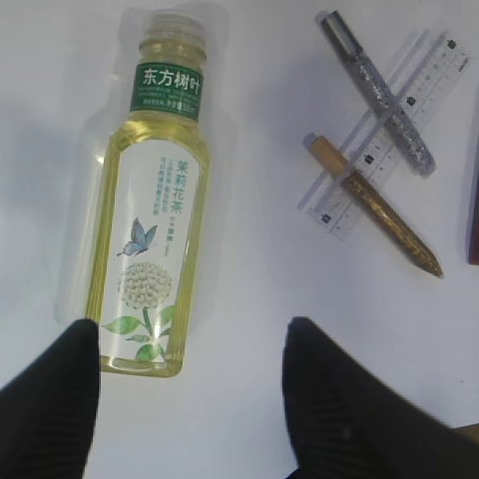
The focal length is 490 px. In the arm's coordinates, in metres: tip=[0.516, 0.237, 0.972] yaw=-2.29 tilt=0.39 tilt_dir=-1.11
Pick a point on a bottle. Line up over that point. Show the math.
Bottle: pixel (154, 215)
Going straight down, the gripper lands at: (147, 279)
Gap right in the picture ≈ 0.003 m
Gap up in the picture ≈ 0.035 m
Picture right, in the arm's axes = (cos(yaw), sin(yaw)) = (cos(-2.29), sin(-2.29)) = (-0.659, -0.752)
Picture up, in the arm's axes = (-sin(yaw), cos(yaw)) = (0.752, -0.659)
Move = gap right × picture right + gap up × picture up = 0.003 × (-0.659, -0.752) + 0.035 × (0.752, -0.659) = (0.024, -0.025) m
New position = tip + move = (0.516, 0.237) + (0.024, -0.025) = (0.540, 0.212) m
Length of the move = √(0.024² + (-0.025)²) = 0.035 m
Already lined up (within 0.02 m)? 0.035 ≥ 0.02, so no
